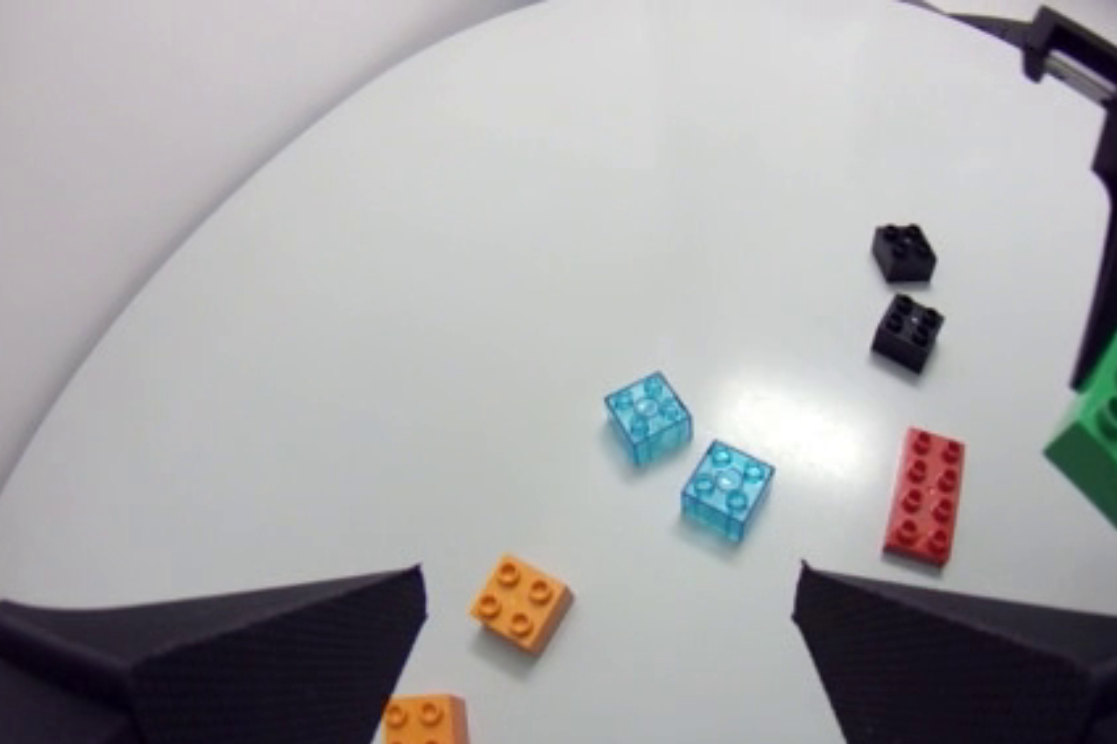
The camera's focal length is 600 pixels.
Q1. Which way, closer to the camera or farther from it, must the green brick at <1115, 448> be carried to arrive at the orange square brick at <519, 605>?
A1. farther

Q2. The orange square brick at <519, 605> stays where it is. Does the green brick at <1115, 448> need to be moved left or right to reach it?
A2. left

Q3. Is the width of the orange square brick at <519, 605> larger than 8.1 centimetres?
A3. No

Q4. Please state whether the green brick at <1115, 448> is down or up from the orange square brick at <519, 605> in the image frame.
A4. up

